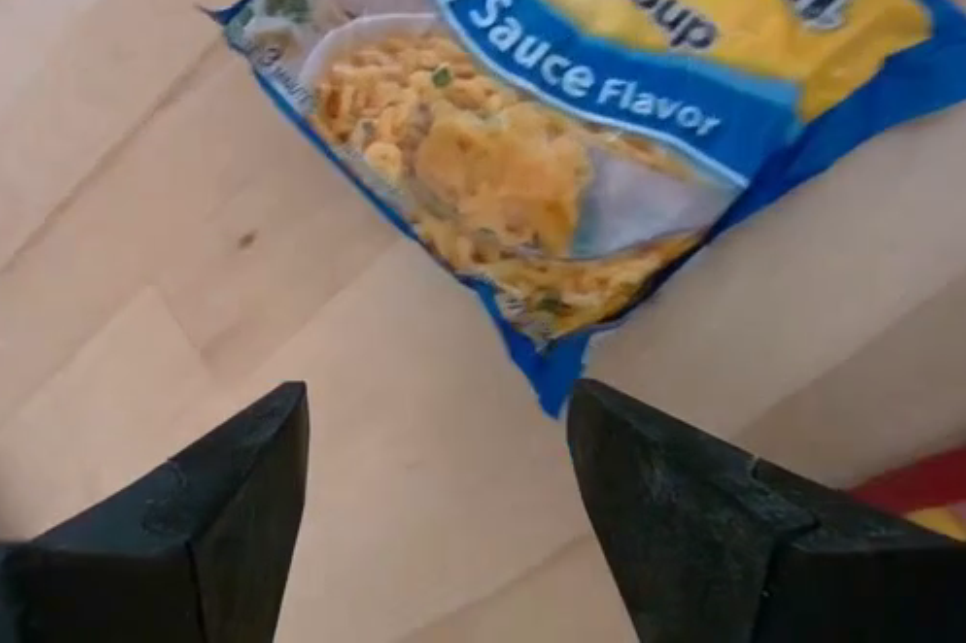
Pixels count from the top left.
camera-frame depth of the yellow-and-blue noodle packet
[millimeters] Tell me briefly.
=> Looks like 134 mm.
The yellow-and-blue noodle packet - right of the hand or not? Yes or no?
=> yes
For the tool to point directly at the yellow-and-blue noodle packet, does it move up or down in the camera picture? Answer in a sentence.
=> That's a move up.
